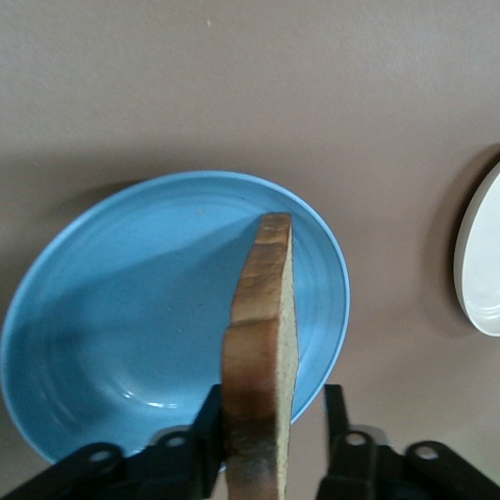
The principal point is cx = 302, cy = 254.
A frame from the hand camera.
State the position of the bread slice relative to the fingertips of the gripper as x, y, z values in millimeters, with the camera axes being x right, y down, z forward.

-2, -33, -40

